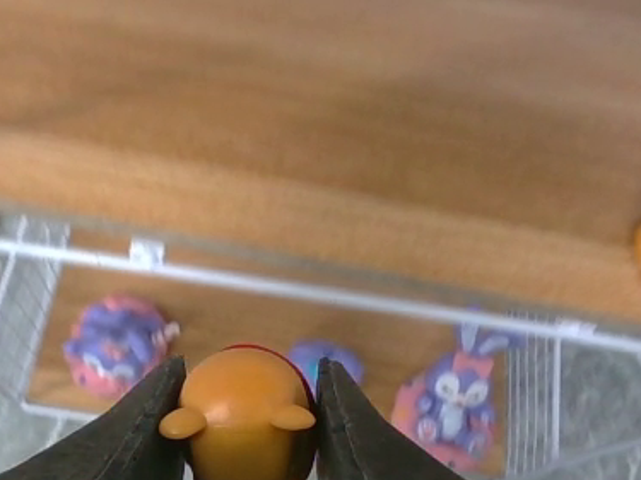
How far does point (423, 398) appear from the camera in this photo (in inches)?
15.14

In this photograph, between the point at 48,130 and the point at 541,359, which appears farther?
the point at 541,359

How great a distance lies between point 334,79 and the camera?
210 millimetres

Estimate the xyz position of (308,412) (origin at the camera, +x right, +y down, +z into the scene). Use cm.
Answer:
(-0.2, 2.8, 10.7)

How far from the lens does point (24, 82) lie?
0.642 feet

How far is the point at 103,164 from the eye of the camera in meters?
0.19

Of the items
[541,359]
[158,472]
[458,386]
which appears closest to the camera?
[158,472]

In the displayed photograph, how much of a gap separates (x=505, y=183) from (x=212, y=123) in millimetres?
87

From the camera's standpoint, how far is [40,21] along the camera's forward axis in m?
0.21

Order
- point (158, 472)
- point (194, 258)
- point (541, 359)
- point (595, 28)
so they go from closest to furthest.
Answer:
point (158, 472) < point (194, 258) < point (595, 28) < point (541, 359)

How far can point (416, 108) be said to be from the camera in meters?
0.21

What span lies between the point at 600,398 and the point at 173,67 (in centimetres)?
36.7

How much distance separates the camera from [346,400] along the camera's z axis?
11.8 cm

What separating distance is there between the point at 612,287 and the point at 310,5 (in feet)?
0.41

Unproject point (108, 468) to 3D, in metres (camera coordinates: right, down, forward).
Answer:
(-0.027, 0.029, 0.082)

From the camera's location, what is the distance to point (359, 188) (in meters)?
0.19

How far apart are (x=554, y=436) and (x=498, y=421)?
64 millimetres

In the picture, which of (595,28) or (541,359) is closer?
(595,28)

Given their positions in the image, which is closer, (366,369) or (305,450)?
(305,450)

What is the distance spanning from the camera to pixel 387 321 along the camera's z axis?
434mm

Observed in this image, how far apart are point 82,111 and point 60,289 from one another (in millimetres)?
248

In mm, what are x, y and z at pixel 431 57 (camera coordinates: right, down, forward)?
(34, -57, 218)

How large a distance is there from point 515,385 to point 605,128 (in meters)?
0.25
